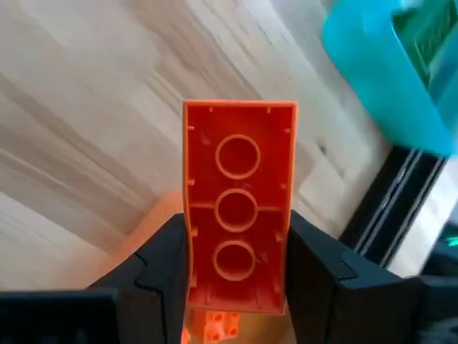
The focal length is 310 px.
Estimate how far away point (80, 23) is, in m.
0.18
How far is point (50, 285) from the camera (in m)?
0.20
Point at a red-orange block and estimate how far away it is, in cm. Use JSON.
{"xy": [239, 132], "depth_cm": 8.4}
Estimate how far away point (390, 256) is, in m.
0.33
